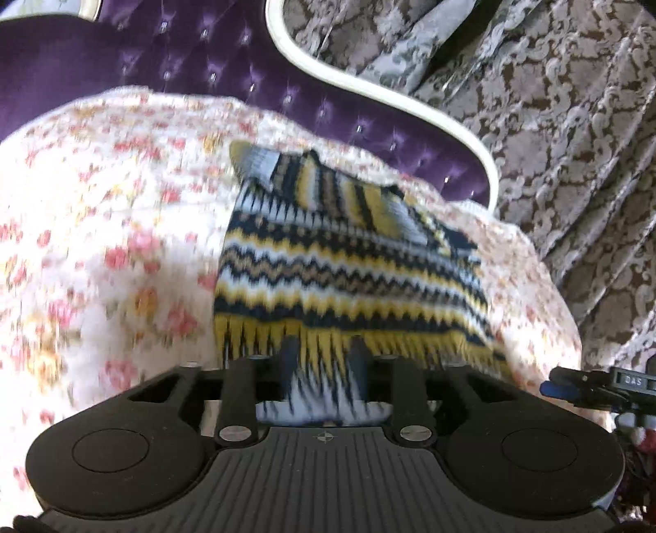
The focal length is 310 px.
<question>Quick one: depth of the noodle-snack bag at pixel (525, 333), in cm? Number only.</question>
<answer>noodle-snack bag not found</answer>
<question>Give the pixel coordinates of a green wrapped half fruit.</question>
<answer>not found</answer>
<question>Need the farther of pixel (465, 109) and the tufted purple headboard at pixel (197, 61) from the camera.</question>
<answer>pixel (465, 109)</answer>
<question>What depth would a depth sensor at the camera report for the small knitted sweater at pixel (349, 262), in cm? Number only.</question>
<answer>32.5</answer>
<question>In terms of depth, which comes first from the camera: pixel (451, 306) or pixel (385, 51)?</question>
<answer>pixel (451, 306)</answer>
